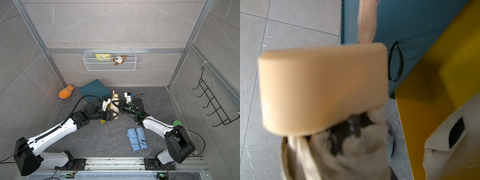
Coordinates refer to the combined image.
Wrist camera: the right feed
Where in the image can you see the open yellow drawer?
(469, 57)

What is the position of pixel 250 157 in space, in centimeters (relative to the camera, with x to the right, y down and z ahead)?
(-36.9, 20.5, 65.6)

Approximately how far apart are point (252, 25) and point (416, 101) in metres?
0.580

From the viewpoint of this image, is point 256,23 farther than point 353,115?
Yes

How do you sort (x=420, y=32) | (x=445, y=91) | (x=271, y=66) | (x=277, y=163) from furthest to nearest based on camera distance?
(x=277, y=163), (x=445, y=91), (x=420, y=32), (x=271, y=66)

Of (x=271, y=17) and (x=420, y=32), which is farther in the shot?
(x=271, y=17)

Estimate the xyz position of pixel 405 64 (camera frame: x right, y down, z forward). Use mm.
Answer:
(52, -29, 229)

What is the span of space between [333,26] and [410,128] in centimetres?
51.0

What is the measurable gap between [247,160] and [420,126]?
0.616 metres

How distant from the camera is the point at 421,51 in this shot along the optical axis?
21.3 cm

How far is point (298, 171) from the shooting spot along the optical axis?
0.063m

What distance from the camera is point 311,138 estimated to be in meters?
0.061

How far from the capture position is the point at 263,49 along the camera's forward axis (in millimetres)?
624

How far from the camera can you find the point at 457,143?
185mm

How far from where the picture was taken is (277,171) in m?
0.687

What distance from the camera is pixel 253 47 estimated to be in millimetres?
614

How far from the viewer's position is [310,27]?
65.7 centimetres

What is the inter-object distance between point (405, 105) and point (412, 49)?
98mm
